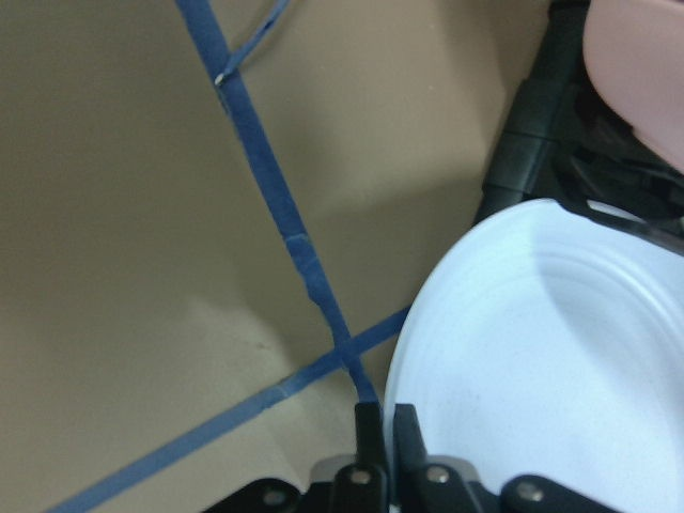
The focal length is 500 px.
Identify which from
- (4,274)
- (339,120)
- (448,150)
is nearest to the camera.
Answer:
(4,274)

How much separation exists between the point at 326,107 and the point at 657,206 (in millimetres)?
121

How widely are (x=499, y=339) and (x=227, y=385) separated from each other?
4.30 inches

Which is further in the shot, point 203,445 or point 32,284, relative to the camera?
point 203,445

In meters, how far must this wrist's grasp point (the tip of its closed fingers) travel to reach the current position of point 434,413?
0.03

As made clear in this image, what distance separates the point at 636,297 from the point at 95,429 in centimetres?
21.4

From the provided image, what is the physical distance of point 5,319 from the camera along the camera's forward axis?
16.4 centimetres

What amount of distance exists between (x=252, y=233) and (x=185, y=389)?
2.65 inches

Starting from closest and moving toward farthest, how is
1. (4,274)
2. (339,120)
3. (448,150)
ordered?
(4,274)
(339,120)
(448,150)

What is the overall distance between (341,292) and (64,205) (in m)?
0.11

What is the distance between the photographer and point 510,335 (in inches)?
7.48

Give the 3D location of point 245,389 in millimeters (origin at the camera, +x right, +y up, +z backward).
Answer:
(-41, -54, -205)

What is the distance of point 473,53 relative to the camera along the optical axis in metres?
0.20

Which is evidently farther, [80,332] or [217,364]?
[217,364]

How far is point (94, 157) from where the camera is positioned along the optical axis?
0.16 m

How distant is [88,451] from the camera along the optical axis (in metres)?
0.19

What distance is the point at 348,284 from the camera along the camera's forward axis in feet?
0.69

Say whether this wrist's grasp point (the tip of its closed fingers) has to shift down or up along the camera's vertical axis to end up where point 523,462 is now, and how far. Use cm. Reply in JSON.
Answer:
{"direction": "down", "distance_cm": 2.0}

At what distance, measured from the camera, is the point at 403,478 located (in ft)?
0.40

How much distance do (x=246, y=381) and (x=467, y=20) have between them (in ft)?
0.56

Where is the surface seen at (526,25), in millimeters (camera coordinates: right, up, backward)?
(77, 99, -209)

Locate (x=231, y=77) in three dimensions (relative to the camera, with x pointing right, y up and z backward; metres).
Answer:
(-0.039, 0.062, -0.171)

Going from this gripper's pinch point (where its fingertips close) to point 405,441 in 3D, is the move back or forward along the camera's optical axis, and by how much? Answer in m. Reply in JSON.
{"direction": "back", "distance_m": 0.028}

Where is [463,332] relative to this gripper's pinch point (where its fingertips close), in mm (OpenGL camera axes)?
(31, 30, -23)

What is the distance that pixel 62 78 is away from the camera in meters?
0.15

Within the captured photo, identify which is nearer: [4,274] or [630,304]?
[4,274]

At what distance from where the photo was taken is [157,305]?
182 mm
